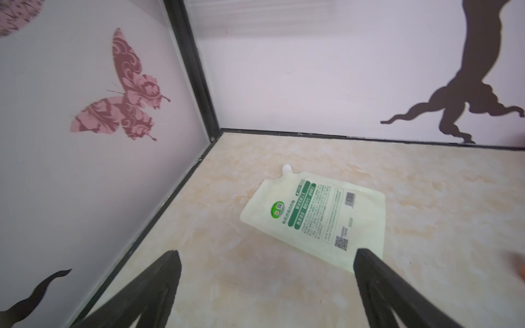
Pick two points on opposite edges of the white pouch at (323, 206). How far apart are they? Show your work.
Actual size ≈ 13.3 cm
Edges: (304, 251), (335, 179)
Size in the image = √((335 − 304)² + (251 − 179)²) = 78 px
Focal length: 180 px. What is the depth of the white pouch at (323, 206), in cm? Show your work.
Depth = focal length × actual size / size in the image = 180 × 13.3 / 78 = 30.7 cm
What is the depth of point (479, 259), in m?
0.233
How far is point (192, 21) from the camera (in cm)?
42.2
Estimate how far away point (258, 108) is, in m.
0.507
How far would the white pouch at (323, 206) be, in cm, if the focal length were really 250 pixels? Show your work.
Depth = focal length × actual size / size in the image = 250 × 13.3 / 78 = 42.6 cm
